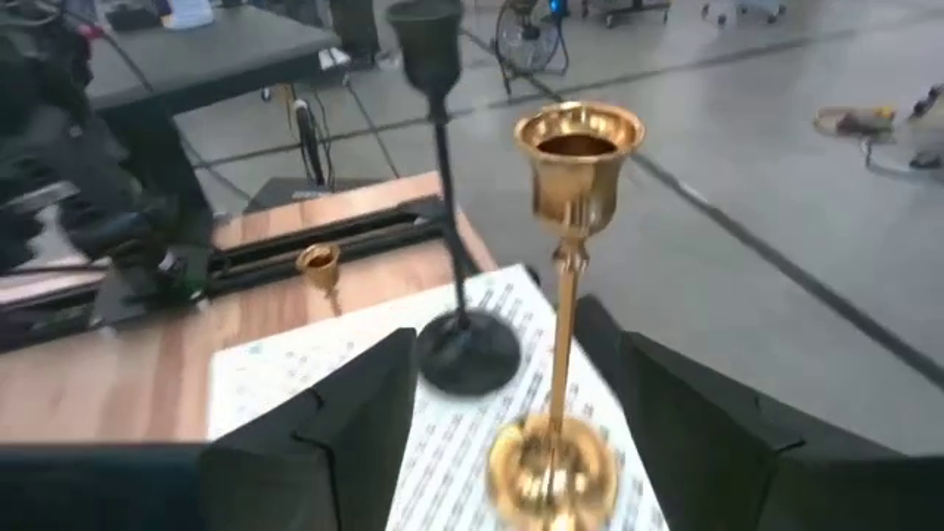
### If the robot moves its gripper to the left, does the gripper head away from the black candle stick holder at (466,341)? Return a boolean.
False

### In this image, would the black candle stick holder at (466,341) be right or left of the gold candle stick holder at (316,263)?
Right.

